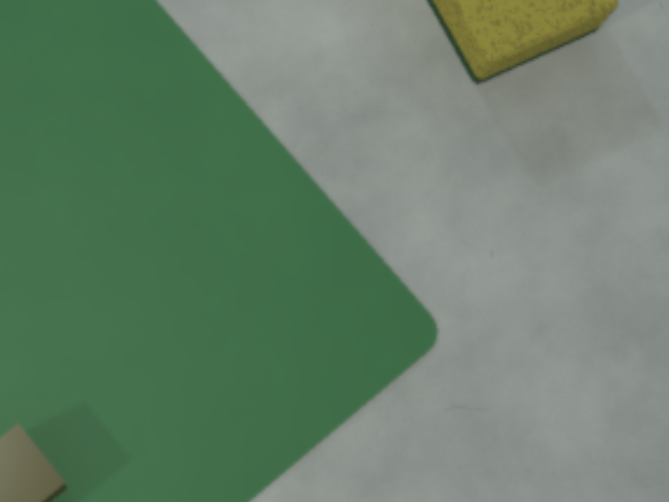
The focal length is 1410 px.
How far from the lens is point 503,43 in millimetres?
655

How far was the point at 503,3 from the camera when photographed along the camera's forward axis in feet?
2.17

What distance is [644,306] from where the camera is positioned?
0.67 metres

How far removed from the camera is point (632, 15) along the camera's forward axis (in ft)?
2.31
